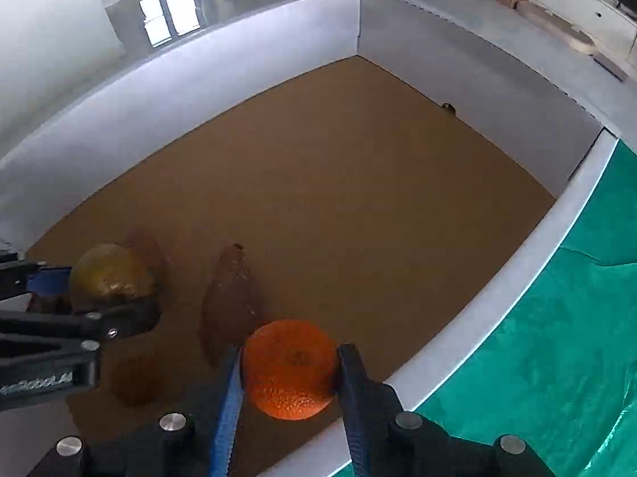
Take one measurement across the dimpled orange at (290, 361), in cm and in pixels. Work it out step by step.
Actual size ≈ 3.5 cm
Edges: (284, 420), (295, 319)
Apparent size = √((295 − 284)² + (420 − 319)²) = 102 px
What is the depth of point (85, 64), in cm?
134.6
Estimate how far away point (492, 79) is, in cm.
23.3
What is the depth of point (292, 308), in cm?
23.0
